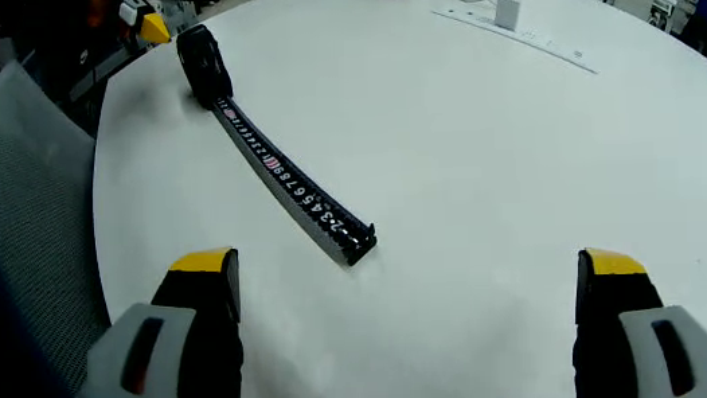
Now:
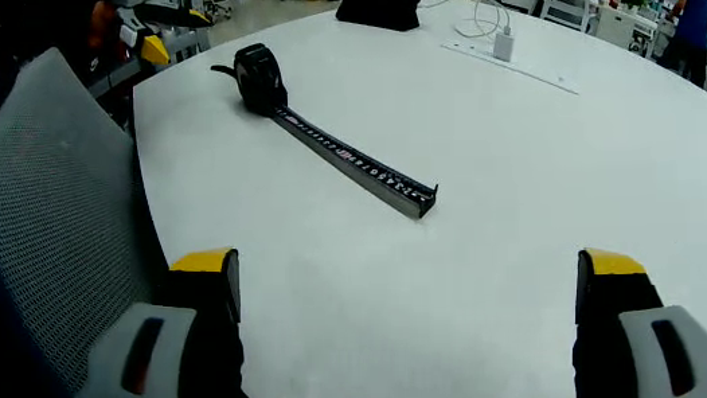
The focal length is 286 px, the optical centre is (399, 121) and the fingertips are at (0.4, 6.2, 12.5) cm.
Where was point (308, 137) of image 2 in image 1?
[240, 137]
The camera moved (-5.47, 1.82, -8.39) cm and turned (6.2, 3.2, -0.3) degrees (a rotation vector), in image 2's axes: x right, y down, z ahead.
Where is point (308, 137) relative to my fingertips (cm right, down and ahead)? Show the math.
In image 1: (240, 137)
Lens distortion: too large to triangulate
Depth by eye ≈ 30.4 cm
Right of the camera ≈ -10.0 cm
Down from the camera ≈ 1.8 cm
From the fingertips = (right, down, depth) − fingertips = (-10.0, 1.8, 30.4) − (0.4, 6.2, 12.5) = (-10.4, -4.4, 17.9) cm
Between the fingers? no
